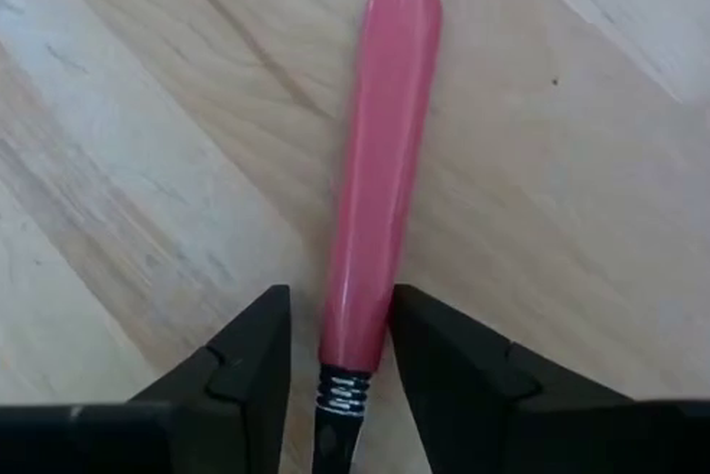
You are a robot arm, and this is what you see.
Q: My hand camera: how far up or down to the pink handle near 400,33 from my aim in mm?
A: 58 up
Q: fingertips to the pink handle near 400,33, forward component along the approach axis only in mm? Number only.
A: 7
Q: How far do I need to slide sideways to line up with the pink handle near 400,33 in mm?
A: 12 right
